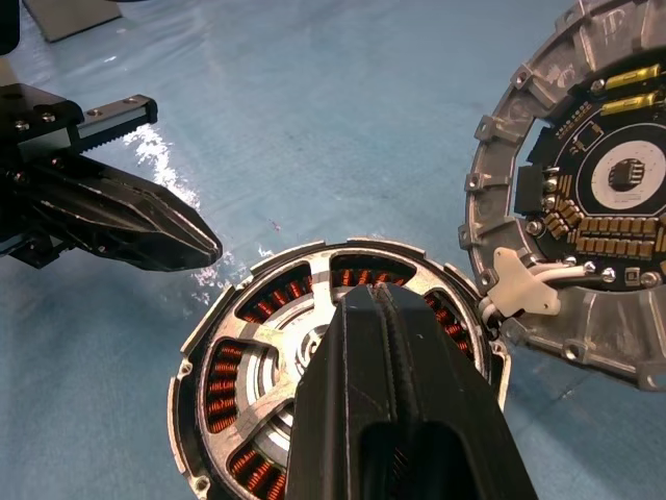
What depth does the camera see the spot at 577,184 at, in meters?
0.104
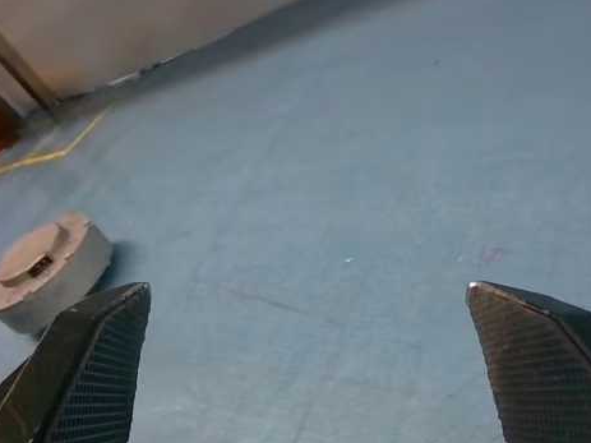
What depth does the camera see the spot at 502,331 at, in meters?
0.093
